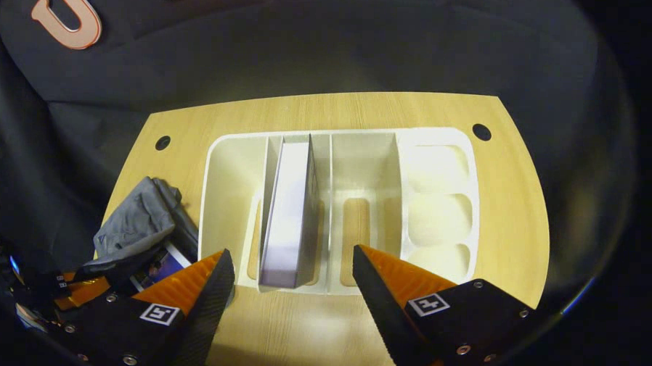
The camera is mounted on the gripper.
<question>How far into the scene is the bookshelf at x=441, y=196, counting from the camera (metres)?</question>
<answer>Around 0.259 m.</answer>
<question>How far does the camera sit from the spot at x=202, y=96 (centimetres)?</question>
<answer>The camera is 50.9 cm from the spot at x=202, y=96.</answer>
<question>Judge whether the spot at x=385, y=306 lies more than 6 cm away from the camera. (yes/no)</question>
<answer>yes</answer>
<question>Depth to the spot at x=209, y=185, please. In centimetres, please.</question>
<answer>Approximately 29.6 cm.</answer>
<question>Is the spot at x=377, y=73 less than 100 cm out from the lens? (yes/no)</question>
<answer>yes</answer>
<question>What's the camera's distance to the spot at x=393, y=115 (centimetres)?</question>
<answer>Close to 49.8 cm.</answer>
